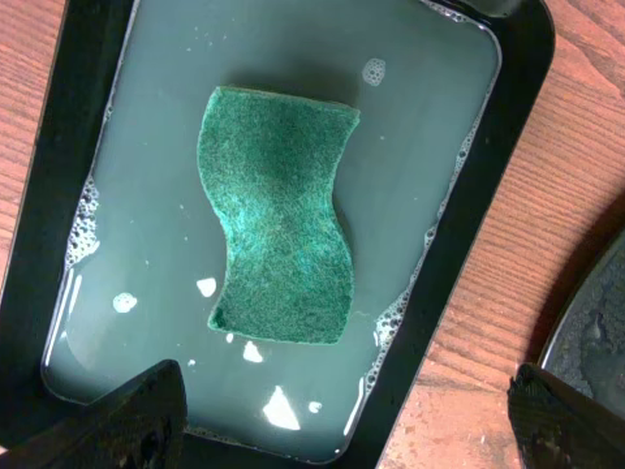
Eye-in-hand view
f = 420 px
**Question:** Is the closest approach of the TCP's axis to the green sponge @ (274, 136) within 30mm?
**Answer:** No

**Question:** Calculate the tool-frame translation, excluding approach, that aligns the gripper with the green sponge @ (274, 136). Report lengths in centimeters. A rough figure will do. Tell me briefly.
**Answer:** You'd move 3cm left and 3cm up.

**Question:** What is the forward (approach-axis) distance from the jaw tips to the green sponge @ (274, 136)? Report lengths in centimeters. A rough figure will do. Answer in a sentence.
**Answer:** The approach depth from the fingertips to the green sponge @ (274, 136) is about 10cm.

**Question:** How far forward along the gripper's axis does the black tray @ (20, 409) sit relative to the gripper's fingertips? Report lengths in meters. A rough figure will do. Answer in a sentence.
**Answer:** Ignoring sideways offset, the black tray @ (20, 409) is ahead of the fingertips along the tool axis by 0.08m.

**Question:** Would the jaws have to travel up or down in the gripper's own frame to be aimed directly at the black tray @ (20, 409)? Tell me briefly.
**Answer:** It's down.

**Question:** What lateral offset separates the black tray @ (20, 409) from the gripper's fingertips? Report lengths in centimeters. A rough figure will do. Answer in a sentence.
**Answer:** The lateral shift required before the jaws line up with the black tray @ (20, 409) is 16cm left.

